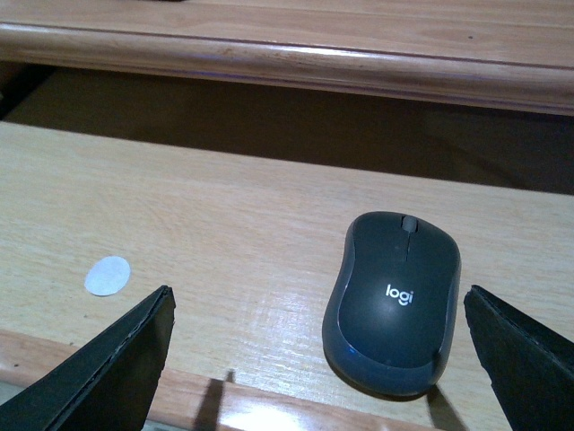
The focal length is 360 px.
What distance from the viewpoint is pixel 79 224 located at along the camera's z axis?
21.7 centimetres

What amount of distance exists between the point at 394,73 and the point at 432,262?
10.4 cm

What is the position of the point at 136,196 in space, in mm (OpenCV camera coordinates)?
(-98, -15, 231)

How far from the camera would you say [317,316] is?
179 millimetres

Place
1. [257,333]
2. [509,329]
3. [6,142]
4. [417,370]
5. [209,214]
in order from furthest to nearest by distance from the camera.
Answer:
[6,142], [209,214], [257,333], [417,370], [509,329]

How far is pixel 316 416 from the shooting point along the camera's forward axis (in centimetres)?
13.5

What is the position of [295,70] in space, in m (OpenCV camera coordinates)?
(0.005, -0.083, 0.199)

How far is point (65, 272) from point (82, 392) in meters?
0.159

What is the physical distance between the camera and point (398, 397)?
6.08 inches

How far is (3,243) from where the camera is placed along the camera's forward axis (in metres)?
0.209

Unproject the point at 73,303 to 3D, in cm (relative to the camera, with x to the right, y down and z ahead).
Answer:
(-11.1, 4.3, 18.5)

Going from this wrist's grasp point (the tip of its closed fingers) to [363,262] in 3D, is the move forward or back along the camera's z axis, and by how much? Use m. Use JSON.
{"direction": "forward", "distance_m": 0.062}

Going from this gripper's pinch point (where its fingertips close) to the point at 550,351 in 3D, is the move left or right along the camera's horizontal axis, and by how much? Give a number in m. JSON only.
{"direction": "right", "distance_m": 0.046}

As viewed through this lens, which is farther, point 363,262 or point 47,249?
point 47,249

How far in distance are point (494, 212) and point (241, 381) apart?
0.580 ft

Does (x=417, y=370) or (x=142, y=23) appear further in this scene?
(x=142, y=23)

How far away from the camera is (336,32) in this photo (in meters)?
0.211

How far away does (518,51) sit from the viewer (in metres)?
0.195

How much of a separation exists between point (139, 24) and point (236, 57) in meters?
0.063

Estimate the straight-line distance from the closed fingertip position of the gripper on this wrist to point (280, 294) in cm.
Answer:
8.9

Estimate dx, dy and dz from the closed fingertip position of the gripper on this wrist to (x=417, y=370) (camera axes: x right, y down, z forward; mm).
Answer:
(43, 37, 40)

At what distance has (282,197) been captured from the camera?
0.229 m

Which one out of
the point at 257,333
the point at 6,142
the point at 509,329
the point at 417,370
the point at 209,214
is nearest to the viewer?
the point at 509,329

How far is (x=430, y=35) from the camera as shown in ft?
0.684

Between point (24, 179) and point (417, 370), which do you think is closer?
point (417, 370)

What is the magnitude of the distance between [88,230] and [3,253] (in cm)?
4.7

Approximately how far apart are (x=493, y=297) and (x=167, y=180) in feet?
0.670
